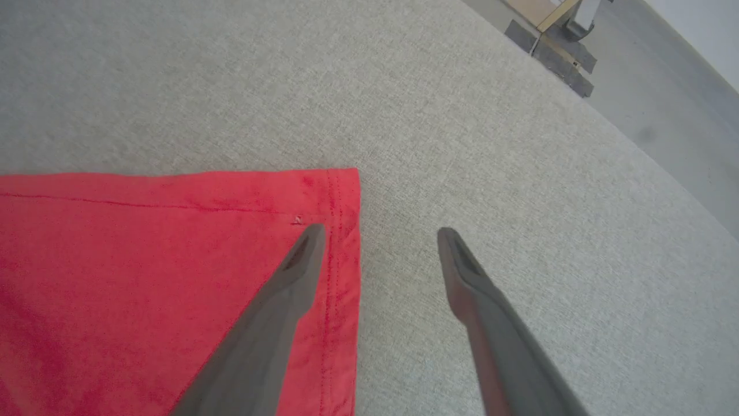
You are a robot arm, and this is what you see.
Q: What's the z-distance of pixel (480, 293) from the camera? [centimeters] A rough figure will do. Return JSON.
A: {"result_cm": 8}
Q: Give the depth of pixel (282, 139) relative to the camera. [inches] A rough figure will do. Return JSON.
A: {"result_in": 6}
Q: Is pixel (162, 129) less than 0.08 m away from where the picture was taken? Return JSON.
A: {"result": false}
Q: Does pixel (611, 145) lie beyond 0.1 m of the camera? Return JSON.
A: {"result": true}
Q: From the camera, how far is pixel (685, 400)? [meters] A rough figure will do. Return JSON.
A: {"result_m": 0.20}
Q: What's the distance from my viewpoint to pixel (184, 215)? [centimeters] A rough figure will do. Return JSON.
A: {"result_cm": 14}
